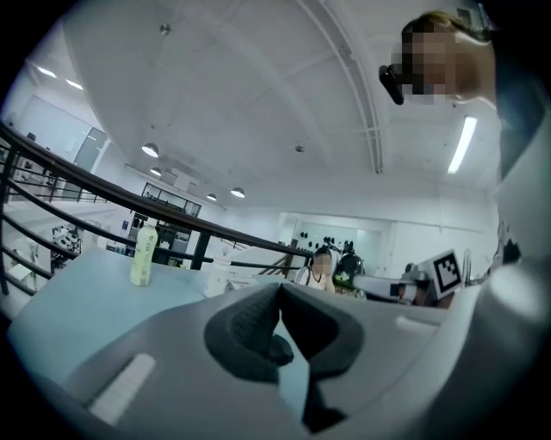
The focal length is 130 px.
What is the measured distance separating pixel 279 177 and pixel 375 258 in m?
4.735

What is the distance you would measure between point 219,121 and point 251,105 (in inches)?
44.85

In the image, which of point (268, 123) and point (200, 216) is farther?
point (200, 216)

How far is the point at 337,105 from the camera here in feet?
6.041

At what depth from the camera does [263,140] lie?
332.7cm

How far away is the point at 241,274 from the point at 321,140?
10.917ft

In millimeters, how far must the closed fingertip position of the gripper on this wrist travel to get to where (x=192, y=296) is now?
459

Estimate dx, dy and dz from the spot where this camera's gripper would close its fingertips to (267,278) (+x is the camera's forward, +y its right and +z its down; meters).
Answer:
(0.809, -0.097, 0.385)

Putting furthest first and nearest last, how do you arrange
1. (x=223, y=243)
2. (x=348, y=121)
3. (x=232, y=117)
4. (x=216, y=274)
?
(x=223, y=243), (x=232, y=117), (x=348, y=121), (x=216, y=274)

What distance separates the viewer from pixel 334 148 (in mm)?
2944

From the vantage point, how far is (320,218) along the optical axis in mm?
5529

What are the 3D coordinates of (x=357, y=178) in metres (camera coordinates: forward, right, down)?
(3.249, 2.214, -1.174)

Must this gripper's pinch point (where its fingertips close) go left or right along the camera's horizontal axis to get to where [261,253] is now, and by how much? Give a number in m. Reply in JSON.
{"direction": "left", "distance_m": 0.450}

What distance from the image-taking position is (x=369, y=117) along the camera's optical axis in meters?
1.727

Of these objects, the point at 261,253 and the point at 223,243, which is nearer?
the point at 261,253

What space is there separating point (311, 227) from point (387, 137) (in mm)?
4460

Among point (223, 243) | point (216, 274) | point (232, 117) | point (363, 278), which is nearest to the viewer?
point (363, 278)

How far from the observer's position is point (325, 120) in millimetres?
2283

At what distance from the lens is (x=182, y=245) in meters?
6.681

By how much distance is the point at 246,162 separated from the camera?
14.805 ft

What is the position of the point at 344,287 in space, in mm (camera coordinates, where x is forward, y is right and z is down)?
(1344, 779, 810)

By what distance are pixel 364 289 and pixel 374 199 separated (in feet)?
11.841

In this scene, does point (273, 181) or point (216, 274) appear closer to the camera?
point (216, 274)

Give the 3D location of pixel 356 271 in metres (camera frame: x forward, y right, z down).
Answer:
(1.377, 0.940, 0.627)

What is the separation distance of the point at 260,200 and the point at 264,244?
170.15 inches

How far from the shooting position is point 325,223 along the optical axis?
5.439 metres

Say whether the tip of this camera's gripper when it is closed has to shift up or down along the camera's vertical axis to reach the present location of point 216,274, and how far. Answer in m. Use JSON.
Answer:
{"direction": "down", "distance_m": 0.146}
